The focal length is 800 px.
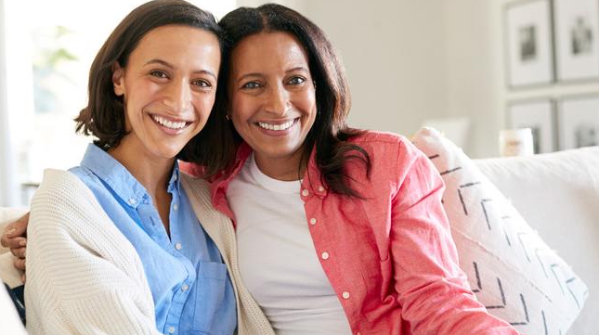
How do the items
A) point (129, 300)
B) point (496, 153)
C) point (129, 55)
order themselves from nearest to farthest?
point (129, 300), point (129, 55), point (496, 153)

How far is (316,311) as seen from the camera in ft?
5.19

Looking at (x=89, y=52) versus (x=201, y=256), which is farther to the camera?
(x=89, y=52)

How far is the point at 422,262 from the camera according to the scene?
58.2 inches

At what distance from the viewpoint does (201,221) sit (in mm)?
1632

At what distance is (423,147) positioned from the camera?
1837 millimetres

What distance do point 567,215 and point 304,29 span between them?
905 mm

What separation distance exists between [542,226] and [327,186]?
0.72 metres

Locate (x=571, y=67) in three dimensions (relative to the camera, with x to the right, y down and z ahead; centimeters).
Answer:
(200, -74, 587)

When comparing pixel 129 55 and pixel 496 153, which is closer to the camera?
pixel 129 55

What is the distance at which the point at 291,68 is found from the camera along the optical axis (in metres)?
1.62

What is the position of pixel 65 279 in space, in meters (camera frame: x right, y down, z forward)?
(-0.37, 0.18, 1.27)

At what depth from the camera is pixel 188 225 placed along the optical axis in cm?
161

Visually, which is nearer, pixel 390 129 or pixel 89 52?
pixel 89 52

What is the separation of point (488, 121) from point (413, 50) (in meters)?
0.92

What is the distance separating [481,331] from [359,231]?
1.07 ft

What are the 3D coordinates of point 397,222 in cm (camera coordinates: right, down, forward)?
(19, 10, 153)

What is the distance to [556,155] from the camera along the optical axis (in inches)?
86.3

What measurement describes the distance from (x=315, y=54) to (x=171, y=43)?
31cm

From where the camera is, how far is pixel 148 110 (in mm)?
1509

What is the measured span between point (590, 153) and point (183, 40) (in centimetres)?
126

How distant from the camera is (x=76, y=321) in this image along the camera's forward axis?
4.04ft

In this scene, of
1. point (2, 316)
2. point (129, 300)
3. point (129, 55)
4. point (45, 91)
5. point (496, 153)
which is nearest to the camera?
point (2, 316)
